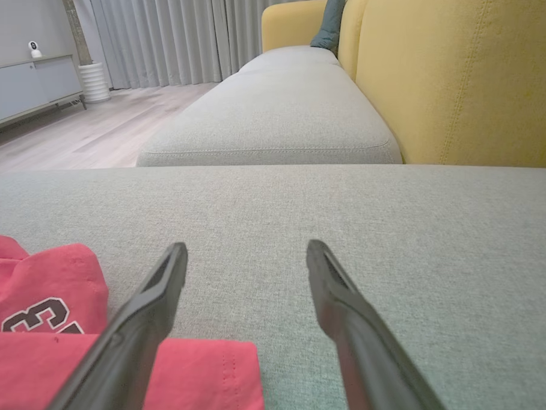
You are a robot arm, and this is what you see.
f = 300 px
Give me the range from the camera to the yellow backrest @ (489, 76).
Approx. 0.44 m.
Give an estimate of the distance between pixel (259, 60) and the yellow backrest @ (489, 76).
Approx. 1.56 m.
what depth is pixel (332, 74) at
Approx. 1.13 m.
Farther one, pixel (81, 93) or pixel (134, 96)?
Pixel (134, 96).
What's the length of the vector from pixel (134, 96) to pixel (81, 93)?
Approx. 0.59 m.
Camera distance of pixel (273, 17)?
Approx. 2.46 m.
